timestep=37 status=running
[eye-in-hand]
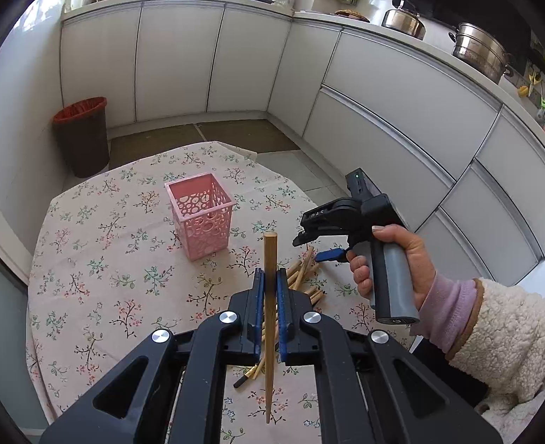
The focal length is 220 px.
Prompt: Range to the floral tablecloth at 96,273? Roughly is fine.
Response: approximately 0.25 m

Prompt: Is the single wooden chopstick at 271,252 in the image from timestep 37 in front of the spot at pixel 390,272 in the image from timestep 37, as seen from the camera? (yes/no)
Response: yes

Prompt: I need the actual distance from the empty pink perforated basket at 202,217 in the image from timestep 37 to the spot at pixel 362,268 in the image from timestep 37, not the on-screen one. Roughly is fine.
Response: approximately 0.19 m

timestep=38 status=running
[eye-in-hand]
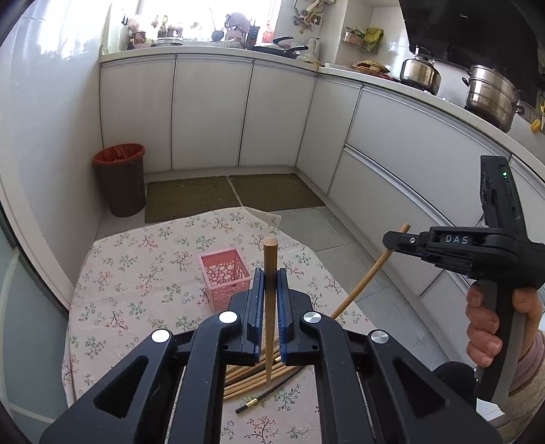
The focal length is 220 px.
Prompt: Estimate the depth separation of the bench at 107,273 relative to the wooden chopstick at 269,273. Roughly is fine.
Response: approximately 0.26 m

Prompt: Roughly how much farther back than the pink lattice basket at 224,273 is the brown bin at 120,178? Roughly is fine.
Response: approximately 0.36 m

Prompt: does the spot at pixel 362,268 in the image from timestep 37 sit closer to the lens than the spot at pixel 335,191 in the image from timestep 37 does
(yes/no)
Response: yes

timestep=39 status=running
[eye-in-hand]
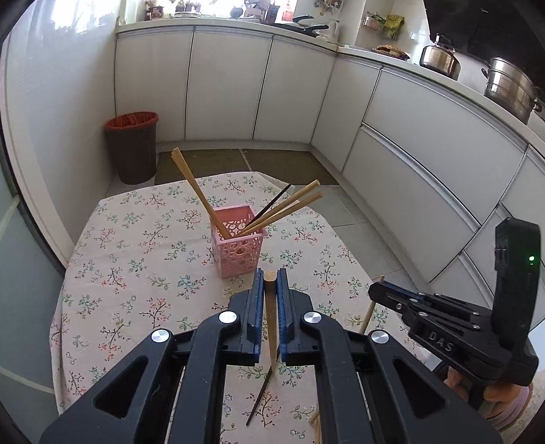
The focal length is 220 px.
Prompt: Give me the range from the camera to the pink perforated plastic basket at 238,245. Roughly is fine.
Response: approximately 0.32 m

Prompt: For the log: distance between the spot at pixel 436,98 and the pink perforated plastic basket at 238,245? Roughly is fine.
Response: approximately 0.85 m

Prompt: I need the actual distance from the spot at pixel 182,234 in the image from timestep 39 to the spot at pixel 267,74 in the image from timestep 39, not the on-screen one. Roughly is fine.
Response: approximately 1.00 m

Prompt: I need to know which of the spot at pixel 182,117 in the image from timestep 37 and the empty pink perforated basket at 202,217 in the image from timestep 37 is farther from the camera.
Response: the spot at pixel 182,117 in the image from timestep 37

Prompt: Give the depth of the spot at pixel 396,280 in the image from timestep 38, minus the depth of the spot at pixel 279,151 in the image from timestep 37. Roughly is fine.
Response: -0.28 m

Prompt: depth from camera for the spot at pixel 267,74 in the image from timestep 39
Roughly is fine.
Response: approximately 0.98 m

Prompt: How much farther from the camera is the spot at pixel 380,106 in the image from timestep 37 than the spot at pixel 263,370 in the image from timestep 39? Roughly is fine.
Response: 0.41 m

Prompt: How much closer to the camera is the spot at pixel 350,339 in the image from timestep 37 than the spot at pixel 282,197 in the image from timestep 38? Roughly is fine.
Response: 1.19 m

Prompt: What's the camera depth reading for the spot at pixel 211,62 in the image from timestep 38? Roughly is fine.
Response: approximately 0.83 m

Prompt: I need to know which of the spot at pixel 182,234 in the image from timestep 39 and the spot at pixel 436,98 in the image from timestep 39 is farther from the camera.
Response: the spot at pixel 436,98 in the image from timestep 39

